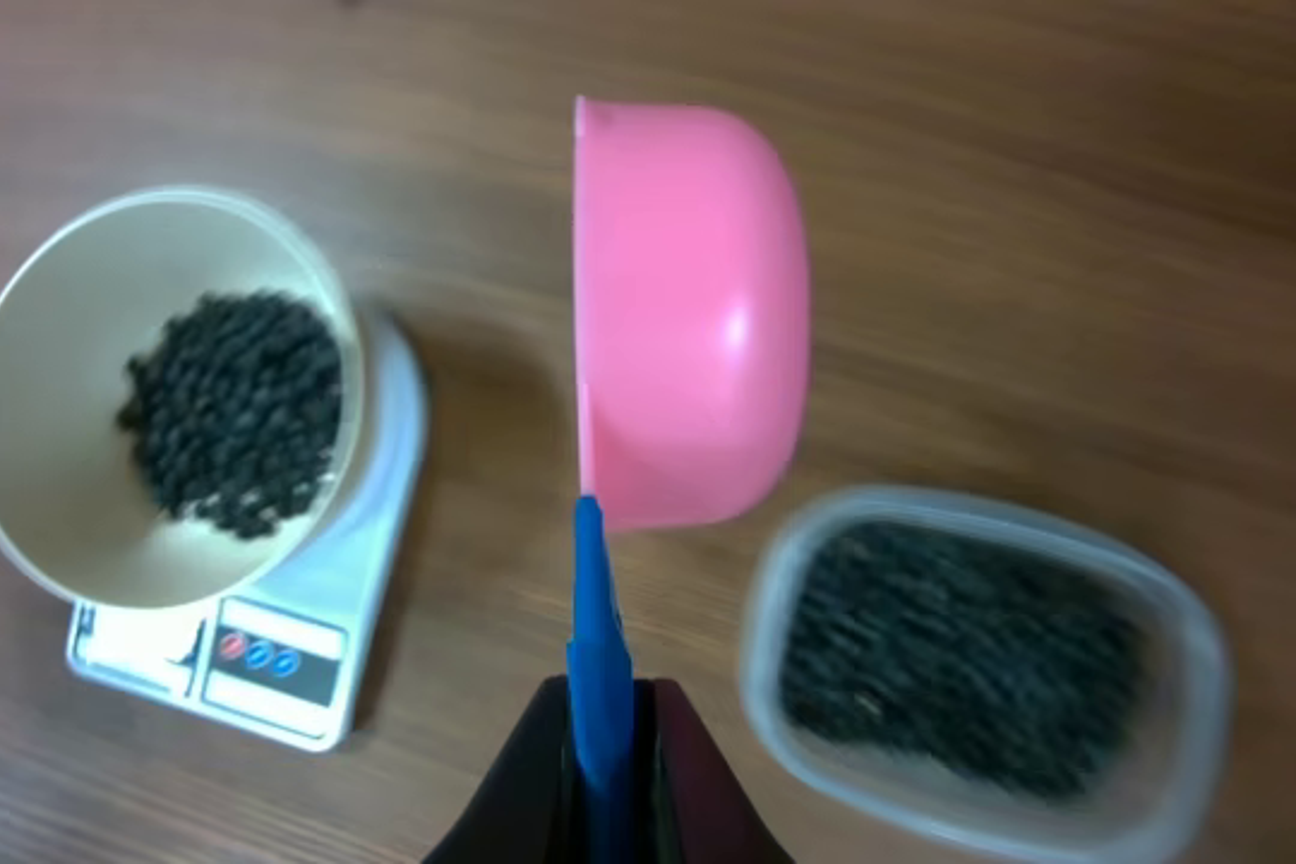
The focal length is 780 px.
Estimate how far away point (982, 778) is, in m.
0.31
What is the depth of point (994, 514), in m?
0.29
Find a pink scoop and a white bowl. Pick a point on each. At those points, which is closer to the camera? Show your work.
Pink scoop: at (690, 238), depth ~ 11.7 cm
White bowl: at (178, 241), depth ~ 33.5 cm
Comparison: 11.7 < 33.5
Answer: pink scoop
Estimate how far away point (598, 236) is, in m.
0.12
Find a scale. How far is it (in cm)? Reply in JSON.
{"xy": [248, 658], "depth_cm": 37.1}
